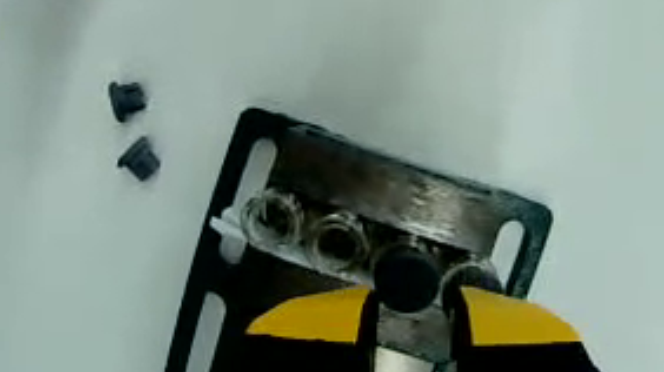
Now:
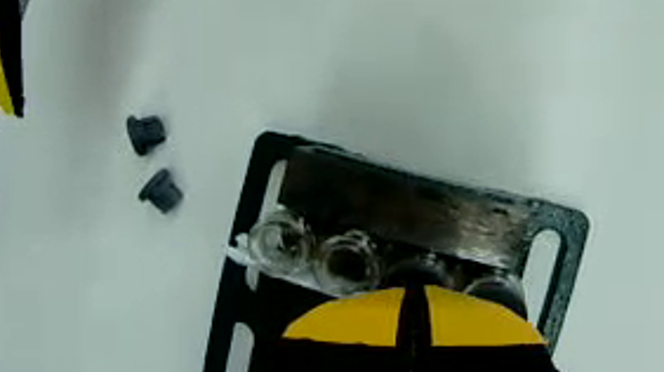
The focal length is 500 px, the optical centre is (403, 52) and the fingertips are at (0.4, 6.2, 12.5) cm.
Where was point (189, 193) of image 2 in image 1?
[166, 163]
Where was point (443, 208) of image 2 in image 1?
[423, 193]
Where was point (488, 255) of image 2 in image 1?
[463, 241]
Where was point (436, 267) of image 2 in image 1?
[419, 249]
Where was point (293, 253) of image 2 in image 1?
[281, 229]
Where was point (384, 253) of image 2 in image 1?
[370, 233]
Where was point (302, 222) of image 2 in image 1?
[293, 199]
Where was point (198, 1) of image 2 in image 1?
out of view
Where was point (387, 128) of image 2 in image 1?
[366, 110]
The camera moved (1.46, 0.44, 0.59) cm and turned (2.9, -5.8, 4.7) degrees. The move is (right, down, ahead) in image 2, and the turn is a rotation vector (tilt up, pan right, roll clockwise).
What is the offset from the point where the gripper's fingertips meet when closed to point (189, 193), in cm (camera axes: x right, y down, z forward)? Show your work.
In image 1: (166, 163)
Lens distortion: noticeable, but triangulation still works here
Corrected for the turn = (166, 163) rotated by (-2.9, 5.8, -4.7) degrees = (233, 201)
Shift in x = 233 - 189 = 44 px
Pixels from centre = 233 - 403 = -170 px
Depth = (focal length · move right - pixels from centre · move ahead) / shift = (500 · 1.46 - (-170) · 0.59) / 44 = (730 - (-100.3)) / 44 = 830.3 / 44 = 18.9 cm
Right of the camera ≈ -8.9 cm
Down from the camera ≈ 5.9 cm
From the fingertips = (right, down, depth) - fingertips = (-8.9, 5.9, 18.9) - (0.4, 6.2, 12.5) = (-9.3, -0.3, 6.4) cm
Would closing now pinch that exact spot? no
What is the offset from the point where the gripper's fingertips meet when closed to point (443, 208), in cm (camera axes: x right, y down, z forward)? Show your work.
In image 1: (423, 193)
Lens distortion: small
Corrected for the turn = (423, 193) rotated by (-2.9, 5.8, -4.7) degrees = (488, 218)
Shift in x = 488 - 443 = 45 px
Pixels from centre = 488 - 403 = 85 px
Depth = (focal length · move right - pixels from centre · move ahead) / shift = (500 · 1.46 - 85 · 0.59) / 45 = (730 - 50.15) / 45 = 679.85 / 45 = 15.1 cm
Right of the camera ≈ 1.3 cm
Down from the camera ≈ 4.9 cm
From the fingertips = (right, down, depth) - fingertips = (1.3, 4.9, 15.1) - (0.4, 6.2, 12.5) = (0.9, -1.3, 2.6) cm
Would closing now pinch that exact spot? no
